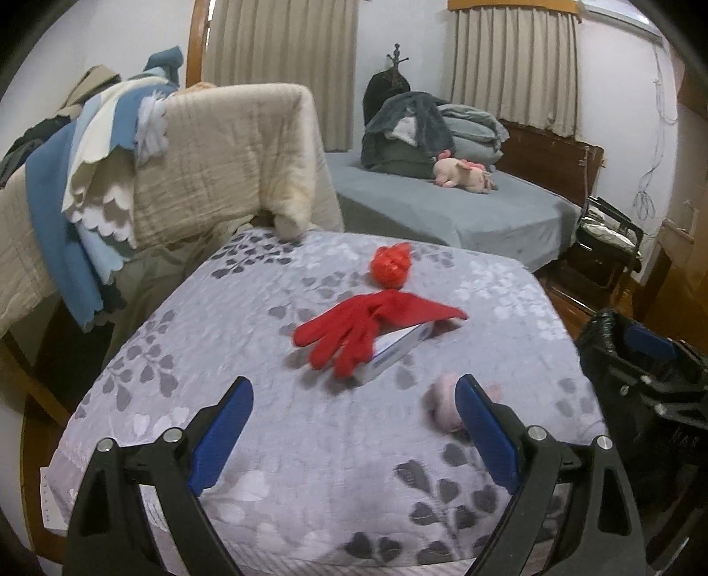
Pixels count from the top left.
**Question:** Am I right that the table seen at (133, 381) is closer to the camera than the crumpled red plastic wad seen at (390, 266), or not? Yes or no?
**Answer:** yes

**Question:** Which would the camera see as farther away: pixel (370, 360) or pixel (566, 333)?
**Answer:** pixel (566, 333)

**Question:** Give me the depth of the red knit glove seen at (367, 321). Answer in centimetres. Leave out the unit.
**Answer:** 22.9

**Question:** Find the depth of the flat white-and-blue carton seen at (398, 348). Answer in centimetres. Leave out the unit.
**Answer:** 25.1

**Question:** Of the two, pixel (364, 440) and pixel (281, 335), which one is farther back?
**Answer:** pixel (281, 335)

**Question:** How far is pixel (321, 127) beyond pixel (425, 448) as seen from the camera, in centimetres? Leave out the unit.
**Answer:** 204.3

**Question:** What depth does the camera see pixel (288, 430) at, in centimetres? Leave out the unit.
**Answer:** 19.8

